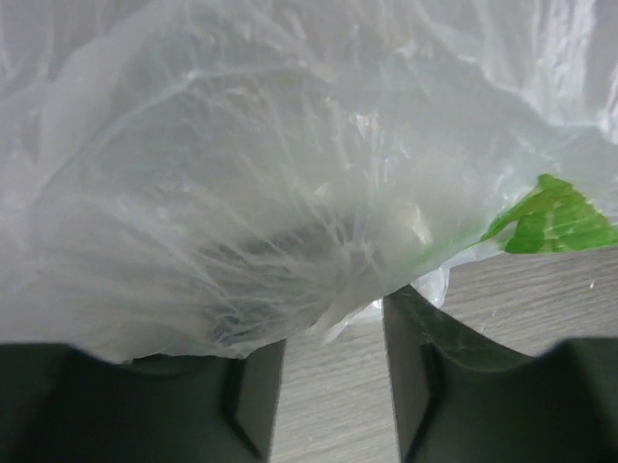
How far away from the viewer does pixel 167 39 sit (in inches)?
4.52

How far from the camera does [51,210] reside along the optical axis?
116 millimetres

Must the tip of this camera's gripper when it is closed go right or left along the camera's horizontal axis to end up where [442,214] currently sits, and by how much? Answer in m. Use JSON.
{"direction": "right", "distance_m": 0.034}

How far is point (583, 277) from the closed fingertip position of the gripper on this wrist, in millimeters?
155

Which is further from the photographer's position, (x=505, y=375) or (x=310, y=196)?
(x=310, y=196)

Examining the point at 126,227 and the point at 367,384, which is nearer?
the point at 126,227

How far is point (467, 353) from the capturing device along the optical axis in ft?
0.248

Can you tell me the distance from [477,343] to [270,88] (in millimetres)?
87

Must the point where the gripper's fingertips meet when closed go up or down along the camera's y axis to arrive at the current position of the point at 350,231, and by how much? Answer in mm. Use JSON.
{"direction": "up", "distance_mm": 19}

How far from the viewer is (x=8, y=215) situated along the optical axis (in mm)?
117

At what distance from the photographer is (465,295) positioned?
18.8 cm

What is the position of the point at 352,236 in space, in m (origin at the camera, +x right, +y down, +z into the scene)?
(0.013, 0.002, 0.125)

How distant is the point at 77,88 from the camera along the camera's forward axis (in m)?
0.114

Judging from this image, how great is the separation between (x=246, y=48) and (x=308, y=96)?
0.071 feet

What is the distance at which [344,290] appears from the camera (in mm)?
129

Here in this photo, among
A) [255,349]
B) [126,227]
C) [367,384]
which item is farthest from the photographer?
[367,384]

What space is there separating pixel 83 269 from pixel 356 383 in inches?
4.59

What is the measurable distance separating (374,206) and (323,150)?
23 mm

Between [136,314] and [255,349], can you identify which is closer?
[255,349]

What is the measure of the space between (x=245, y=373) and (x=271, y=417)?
0.134 ft

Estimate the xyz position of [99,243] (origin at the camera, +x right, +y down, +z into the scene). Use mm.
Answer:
(-56, 3, 117)

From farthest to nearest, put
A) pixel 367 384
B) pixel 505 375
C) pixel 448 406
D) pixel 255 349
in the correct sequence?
pixel 367 384 > pixel 255 349 > pixel 448 406 > pixel 505 375

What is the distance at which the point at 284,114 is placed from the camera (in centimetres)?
12.1

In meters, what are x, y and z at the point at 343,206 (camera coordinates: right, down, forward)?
(0.010, -0.007, 0.123)

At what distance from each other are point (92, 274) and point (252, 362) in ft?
0.189

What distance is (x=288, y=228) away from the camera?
0.122 meters

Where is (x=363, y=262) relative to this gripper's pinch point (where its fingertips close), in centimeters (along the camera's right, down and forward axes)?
(0.8, -0.9, -2.2)
